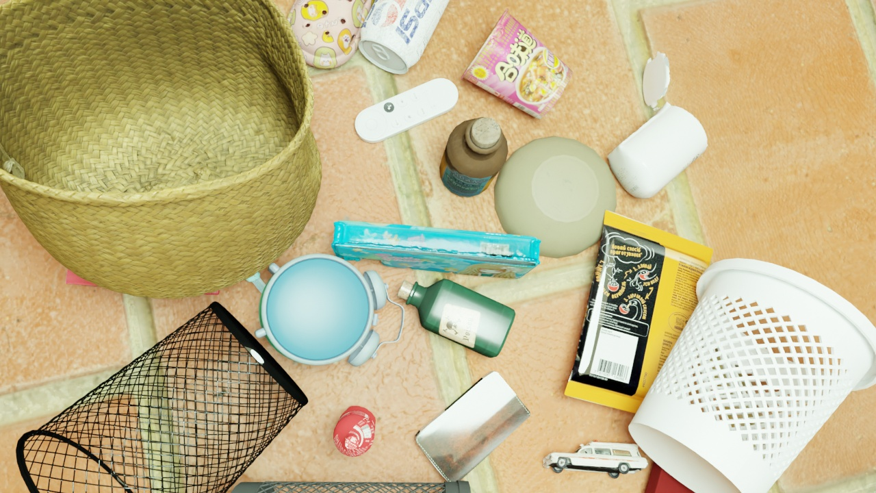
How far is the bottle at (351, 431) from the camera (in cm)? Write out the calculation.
Endpoints: (354, 405), (354, 456)
Physical size ≈ 5.4 cm
Size in pixels = 456 − 405 = 51 px
Focal length ≈ 630 px
Depth = focal length × physical size / size in pixels = 630 × 5.4 / 51 = 66.7 cm
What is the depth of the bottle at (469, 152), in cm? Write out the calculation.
Endpoints: (474, 118), (473, 196)
Physical size ≈ 8.7 cm
Size in pixels = √((474 − 473)² + (196 − 118)²) = 78 px
Depth = focal length × physical size / size in pixels = 630 × 8.7 / 78 = 70.3 cm
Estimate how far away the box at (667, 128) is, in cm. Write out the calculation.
Endpoints: (648, 59), (698, 156)
Physical size ≈ 13.4 cm
Size in pixels = √((698 − 648)² + (156 − 59)²) = 109 px
Depth = focal length × physical size / size in pixels = 630 × 13.4 / 109 = 77.4 cm
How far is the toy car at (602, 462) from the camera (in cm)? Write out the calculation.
Endpoints: (543, 458), (648, 464)
Physical size ≈ 12.1 cm
Size in pixels = √((648 − 543)² + (464 − 458)²) = 105 px
Depth = focal length × physical size / size in pixels = 630 × 12.1 / 105 = 72.6 cm
